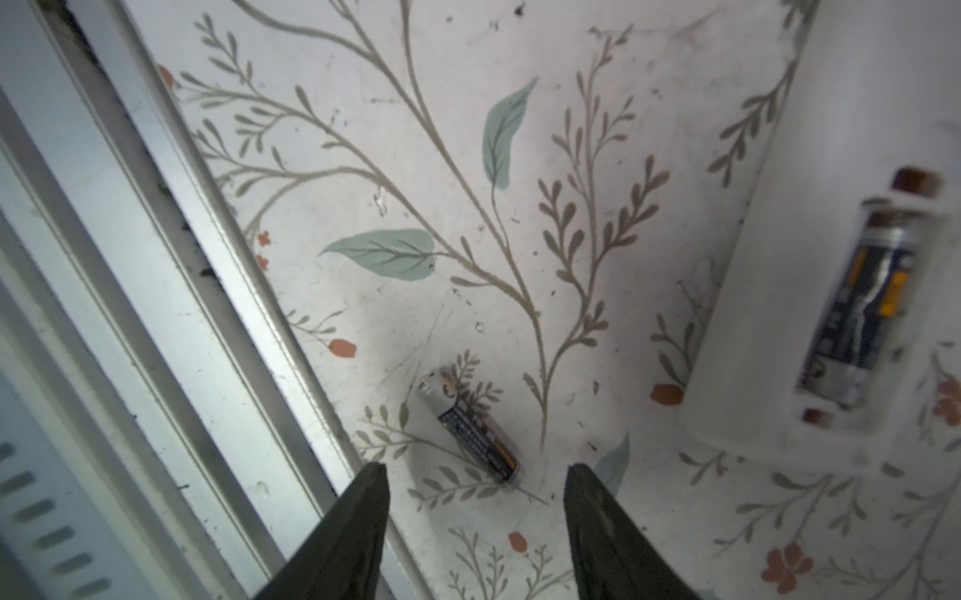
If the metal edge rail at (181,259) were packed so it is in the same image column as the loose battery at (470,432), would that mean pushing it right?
yes

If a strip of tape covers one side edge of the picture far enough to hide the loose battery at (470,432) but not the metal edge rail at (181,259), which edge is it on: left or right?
right

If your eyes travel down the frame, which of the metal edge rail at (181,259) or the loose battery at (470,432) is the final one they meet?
the loose battery

